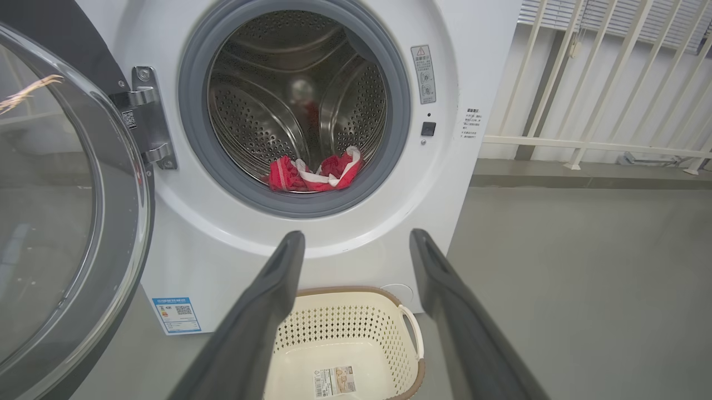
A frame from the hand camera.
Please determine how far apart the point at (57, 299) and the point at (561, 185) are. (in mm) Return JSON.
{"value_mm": 1999}

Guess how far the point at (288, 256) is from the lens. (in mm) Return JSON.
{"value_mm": 89}

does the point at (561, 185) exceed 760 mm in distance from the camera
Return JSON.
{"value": true}

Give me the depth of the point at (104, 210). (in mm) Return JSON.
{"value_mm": 276}

